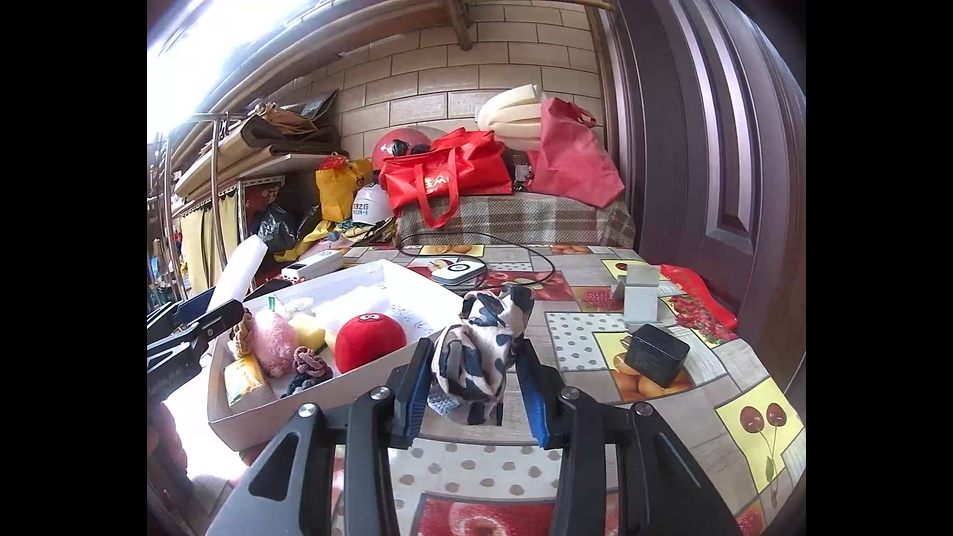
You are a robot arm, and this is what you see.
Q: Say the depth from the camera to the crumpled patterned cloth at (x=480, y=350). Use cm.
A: 9.8 cm.
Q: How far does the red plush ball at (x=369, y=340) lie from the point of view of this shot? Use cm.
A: 18.8 cm.
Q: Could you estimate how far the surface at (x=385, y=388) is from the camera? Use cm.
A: 7.9 cm.
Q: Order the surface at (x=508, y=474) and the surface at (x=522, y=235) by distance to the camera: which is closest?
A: The surface at (x=508, y=474).
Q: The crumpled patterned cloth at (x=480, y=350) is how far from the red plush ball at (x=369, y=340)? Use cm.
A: 12.6 cm.
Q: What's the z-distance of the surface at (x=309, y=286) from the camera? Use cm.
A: 34.6 cm.
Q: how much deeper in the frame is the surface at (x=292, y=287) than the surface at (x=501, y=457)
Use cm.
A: 17.8 cm.
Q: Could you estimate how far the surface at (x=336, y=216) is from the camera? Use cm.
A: 87.2 cm.
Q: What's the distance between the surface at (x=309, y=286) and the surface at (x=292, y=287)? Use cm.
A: 3.0 cm.
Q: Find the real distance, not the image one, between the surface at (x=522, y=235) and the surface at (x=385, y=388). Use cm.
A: 68.3 cm.
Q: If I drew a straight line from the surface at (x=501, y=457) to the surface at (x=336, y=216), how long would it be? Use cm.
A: 98.6 cm.
